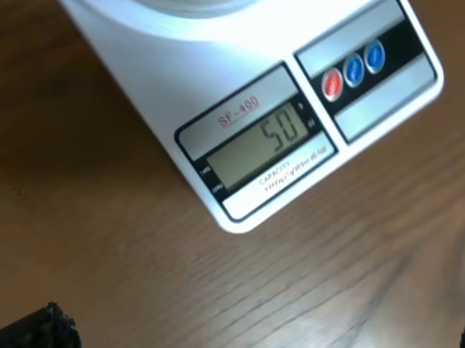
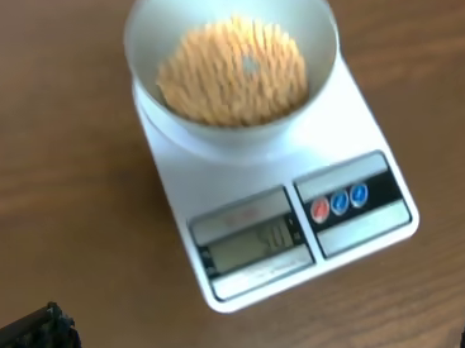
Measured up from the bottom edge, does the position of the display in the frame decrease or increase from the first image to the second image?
decrease
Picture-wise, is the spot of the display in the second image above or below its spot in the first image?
below
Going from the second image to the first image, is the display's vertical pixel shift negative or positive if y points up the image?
positive
